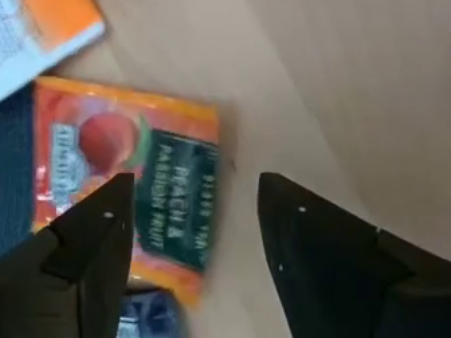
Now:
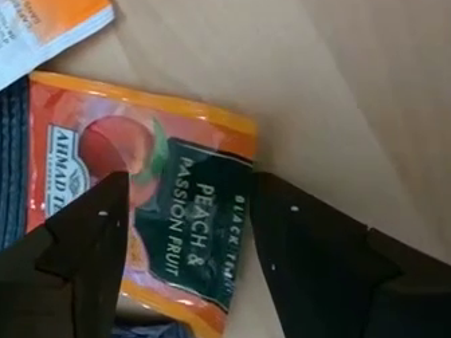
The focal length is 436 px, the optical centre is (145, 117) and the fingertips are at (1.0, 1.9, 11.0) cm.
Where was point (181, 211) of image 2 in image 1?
[162, 191]
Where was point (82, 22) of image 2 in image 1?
[78, 34]
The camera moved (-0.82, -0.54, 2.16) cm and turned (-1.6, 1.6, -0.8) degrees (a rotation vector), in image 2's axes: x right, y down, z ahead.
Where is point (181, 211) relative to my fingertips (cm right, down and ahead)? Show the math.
Match in image 1: (162, 191)
Lens distortion: small
Without the rotation = (162, 191) rotated by (1.6, -1.6, 0.8) degrees = (149, 179)
Disparity in x = 149 - 181 = -32 px
Pixels from centre = 149 - 145 = 4 px
Depth = (focal length * move right - pixels from centre * move ahead) / disparity = (436 * (-0.82) - 4 * 2.16) / (-32) = (-357.52 - 8.64) / (-32) = -366.16 / (-32) = 11.4 cm
Right of the camera = (x - centre x) * depth / focal length = (181 - 145) * 11.4 / 436 = 0.9 cm
Down from the camera = (y - centre y) * depth / focal length = (211 - 117) * 11.4 / 436 = 2.5 cm
From the fingertips = (right, down, depth) - fingertips = (0.9, 2.5, 11.4) - (1.0, 1.9, 11.0) = (-0.1, 0.6, 0.4) cm
Between the fingers? yes
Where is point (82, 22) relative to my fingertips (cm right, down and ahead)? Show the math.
Match in image 1: (78, 34)
Lens distortion: small
Without the rotation = (78, 34) rotated by (1.6, -1.6, 0.8) degrees = (66, 20)
Disparity in x = 66 - 82 = -16 px
Pixels from centre = 66 - 145 = -79 px
Depth = (focal length * move right - pixels from centre * move ahead) / disparity = (436 * (-0.82) - (-79) * 2.16) / (-16) = (-357.52 - (-170.64)) / (-16) = -186.88 / (-16) = 11.7 cm
Right of the camera = (x - centre x) * depth / focal length = (82 - 145) * 11.7 / 436 = -1.7 cm
Down from the camera = (y - centre y) * depth / focal length = (22 - 117) * 11.7 / 436 = -2.5 cm
From the fingertips = (right, down, depth) - fingertips = (-1.7, -2.5, 11.7) - (1.0, 1.9, 11.0) = (-2.7, -4.4, 0.7) cm
Between the fingers? no
